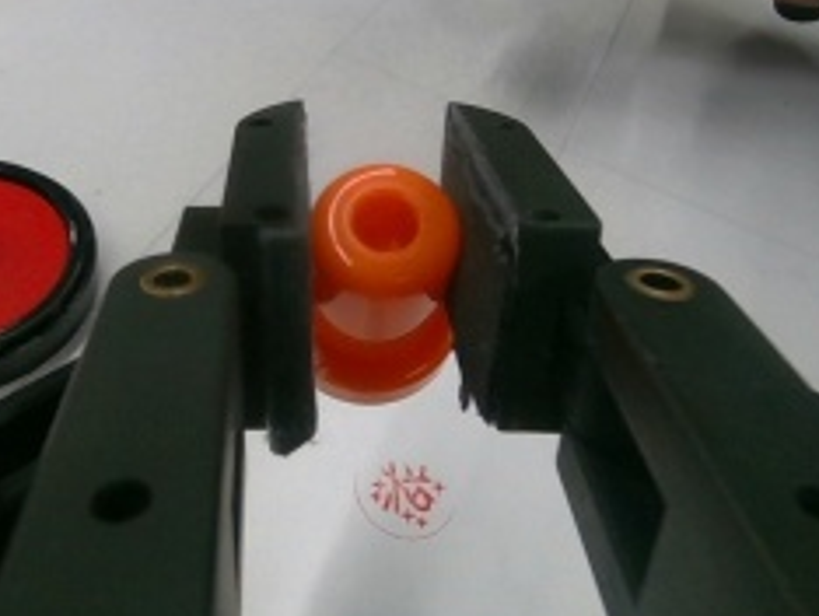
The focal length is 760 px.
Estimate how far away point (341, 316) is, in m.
0.101
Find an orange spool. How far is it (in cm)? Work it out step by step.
Pixel: (386, 229)
Opposite edges: (385, 166), (385, 400)
Span in the image = 400 − 166 = 234 px
Actual span ≈ 3.2 cm
Distance from the camera = focal length × actual span / span in the image = 760 × 3.2 / 234 = 10.4 cm
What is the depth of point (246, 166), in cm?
9.1
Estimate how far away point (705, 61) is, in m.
0.323
